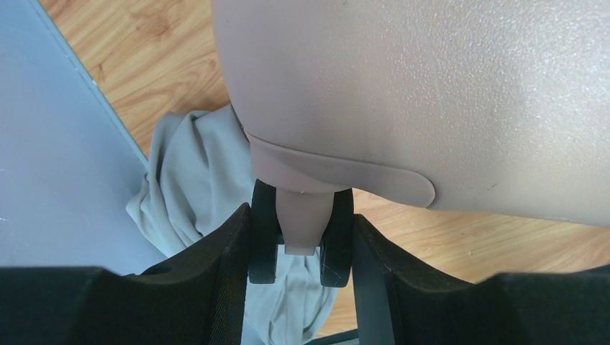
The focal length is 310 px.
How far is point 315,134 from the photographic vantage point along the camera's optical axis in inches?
3.68

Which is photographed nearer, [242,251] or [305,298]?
[242,251]

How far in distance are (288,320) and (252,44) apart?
1.095 ft

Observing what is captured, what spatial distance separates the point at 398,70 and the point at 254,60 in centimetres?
3.8

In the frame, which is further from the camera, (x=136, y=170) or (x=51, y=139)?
(x=136, y=170)

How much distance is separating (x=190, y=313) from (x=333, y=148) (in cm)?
5.8

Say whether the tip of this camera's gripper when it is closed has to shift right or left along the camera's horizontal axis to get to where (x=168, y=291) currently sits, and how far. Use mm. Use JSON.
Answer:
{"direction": "left", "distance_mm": 23}

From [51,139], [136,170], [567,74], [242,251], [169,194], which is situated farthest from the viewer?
[136,170]

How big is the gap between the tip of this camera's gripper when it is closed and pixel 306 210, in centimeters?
2.7

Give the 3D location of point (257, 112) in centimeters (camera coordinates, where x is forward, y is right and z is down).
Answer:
(9.4, -1.6, -1.9)

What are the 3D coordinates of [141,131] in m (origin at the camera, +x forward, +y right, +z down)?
(0.362, -0.198, -0.051)

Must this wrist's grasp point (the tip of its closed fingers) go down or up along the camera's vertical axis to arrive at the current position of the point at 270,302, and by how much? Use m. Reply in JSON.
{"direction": "down", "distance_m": 0.124}

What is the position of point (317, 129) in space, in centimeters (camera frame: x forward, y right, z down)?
(9.2, 0.2, -1.4)

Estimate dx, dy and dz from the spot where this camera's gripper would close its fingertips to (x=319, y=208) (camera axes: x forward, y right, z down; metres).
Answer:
(-0.025, 0.004, -0.005)

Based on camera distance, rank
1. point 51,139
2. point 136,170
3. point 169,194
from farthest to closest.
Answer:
point 136,170 > point 51,139 > point 169,194

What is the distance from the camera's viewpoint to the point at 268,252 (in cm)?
12.8

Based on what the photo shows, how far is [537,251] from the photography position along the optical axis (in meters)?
0.33

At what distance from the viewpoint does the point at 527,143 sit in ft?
0.27

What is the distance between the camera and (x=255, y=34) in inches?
3.15

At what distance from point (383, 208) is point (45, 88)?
399 mm

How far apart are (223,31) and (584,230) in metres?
0.39

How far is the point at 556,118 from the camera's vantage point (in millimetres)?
78

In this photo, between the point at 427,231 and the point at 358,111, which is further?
the point at 427,231

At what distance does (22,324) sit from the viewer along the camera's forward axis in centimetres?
3.0

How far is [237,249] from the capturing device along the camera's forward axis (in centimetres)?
10.2

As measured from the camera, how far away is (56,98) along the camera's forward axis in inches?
13.79

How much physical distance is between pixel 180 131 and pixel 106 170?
5.73 inches
